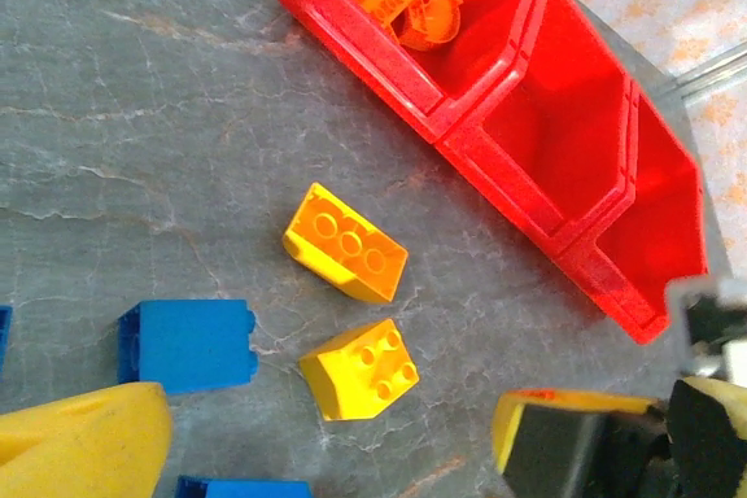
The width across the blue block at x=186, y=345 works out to 3.1cm.
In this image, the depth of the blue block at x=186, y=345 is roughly 17.8cm.
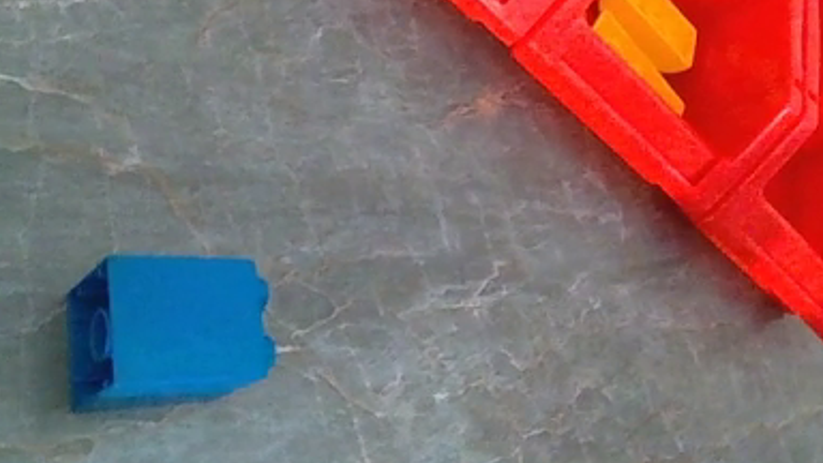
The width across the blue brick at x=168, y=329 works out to 4.9cm.
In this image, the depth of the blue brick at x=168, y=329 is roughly 20.2cm.
